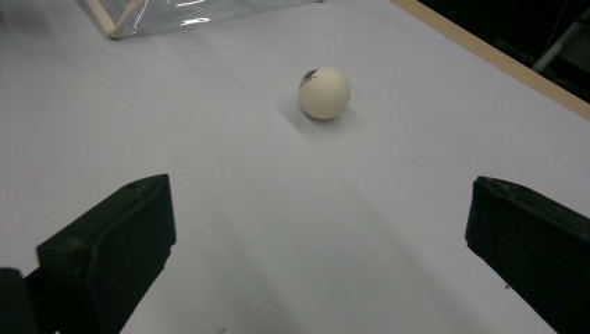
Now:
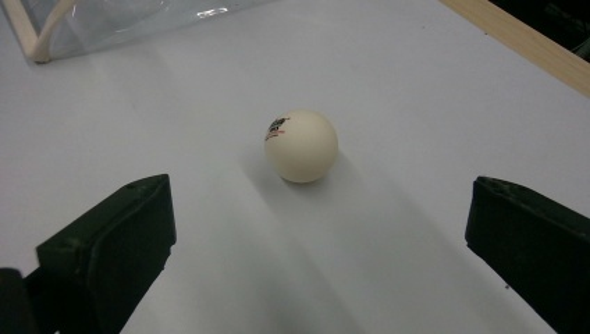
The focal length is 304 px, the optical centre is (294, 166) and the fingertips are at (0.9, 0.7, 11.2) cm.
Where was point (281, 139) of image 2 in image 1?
[314, 83]
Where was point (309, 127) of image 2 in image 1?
[333, 77]
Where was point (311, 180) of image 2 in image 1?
[330, 117]
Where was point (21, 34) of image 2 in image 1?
[100, 17]
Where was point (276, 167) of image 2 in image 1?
[306, 105]
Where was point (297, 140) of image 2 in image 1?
[324, 85]
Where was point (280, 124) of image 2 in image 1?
[312, 73]
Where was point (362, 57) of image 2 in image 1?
[358, 48]
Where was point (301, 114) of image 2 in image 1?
[326, 68]
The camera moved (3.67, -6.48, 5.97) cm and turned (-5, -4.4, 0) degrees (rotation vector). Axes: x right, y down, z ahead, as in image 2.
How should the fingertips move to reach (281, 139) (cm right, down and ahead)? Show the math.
In image 1: (314, 83)
Lens distortion: small
Corrected for the turn = (314, 83) rotated by (5, 4.4, 0) degrees = (339, 53)
Shift in y = 53 - 139 = -86 px
Pixels from centre = 53 - 166 = -113 px
Depth = (focal length * move down - pixels from centre * move ahead) / shift = (304 * (-6.48) - (-113) * 5.97) / (-86) = (-1969.92 - (-674.61)) / (-86) = -1295.31 / (-86) = 15.1 cm
Right of the camera = (x - centre x) * depth / focal length = (281 - 294) * 15.1 / 304 = -0.6 cm
Down from the camera = (y - centre y) * depth / focal length = (139 - 166) * 15.1 / 304 = -1.3 cm
From the fingertips = (right, down, depth) - fingertips = (-0.6, -1.3, 15.1) - (0.9, 0.7, 11.2) = (-1.5, -2.0, 3.9) cm
Is that point where the fingertips would close? no
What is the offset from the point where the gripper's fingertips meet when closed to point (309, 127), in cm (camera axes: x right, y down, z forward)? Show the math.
In image 1: (333, 77)
Lens distortion: small
Corrected for the turn = (333, 77) rotated by (5, 4.4, 0) degrees = (359, 46)
Shift in y = 46 - 127 = -81 px
Pixels from centre = 46 - 166 = -120 px
Depth = (focal length * move down - pixels from centre * move ahead) / shift = (304 * (-6.48) - (-120) * 5.97) / (-81) = (-1969.92 - (-716.4)) / (-81) = -1253.52 / (-81) = 15.5 cm
Right of the camera = (x - centre x) * depth / focal length = (309 - 294) * 15.5 / 304 = 0.8 cm
Down from the camera = (y - centre y) * depth / focal length = (127 - 166) * 15.5 / 304 = -2.0 cm
From the fingertips = (right, down, depth) - fingertips = (0.8, -2.0, 15.5) - (0.9, 0.7, 11.2) = (-0.1, -2.7, 4.3) cm
Is that point where the fingertips would close? no
